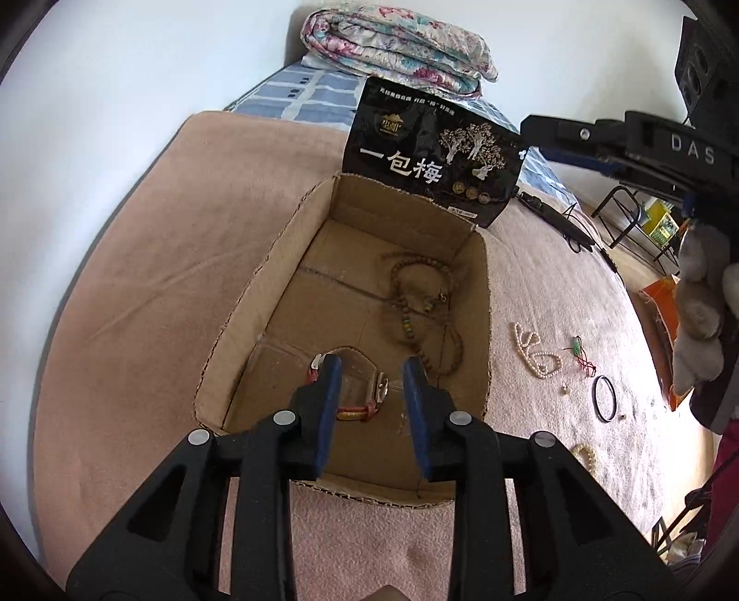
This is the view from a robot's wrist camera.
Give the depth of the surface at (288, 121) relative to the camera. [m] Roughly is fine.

0.43

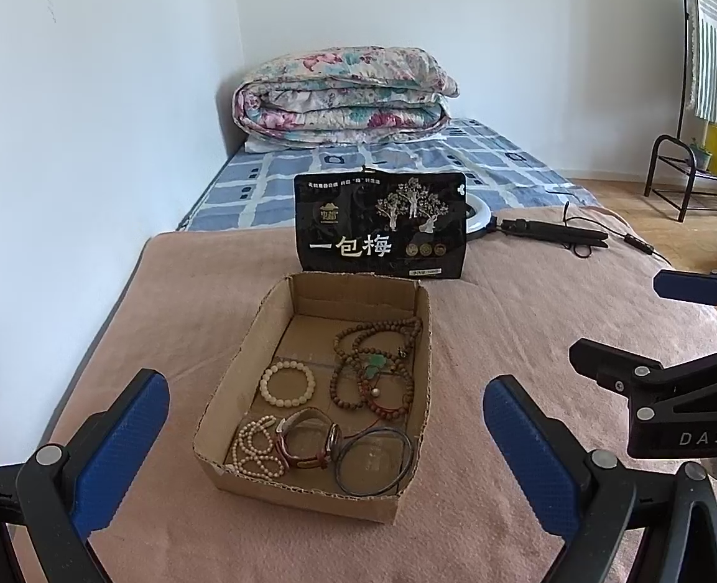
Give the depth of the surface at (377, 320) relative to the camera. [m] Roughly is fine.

0.46

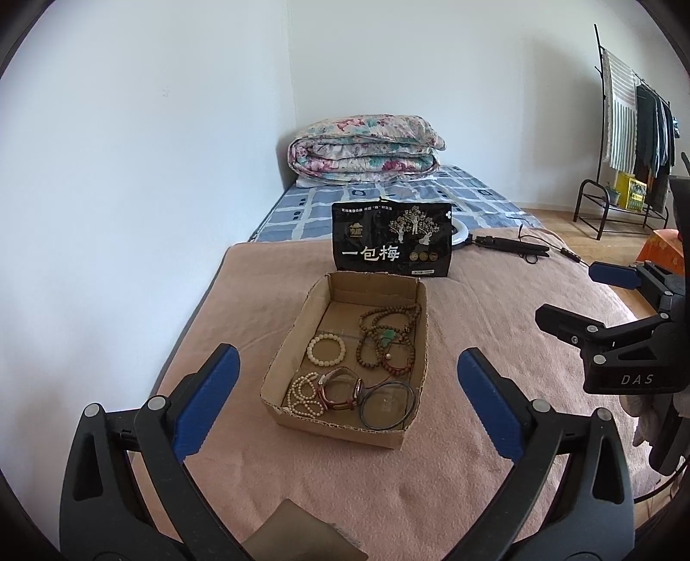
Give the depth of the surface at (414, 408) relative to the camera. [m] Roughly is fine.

0.25

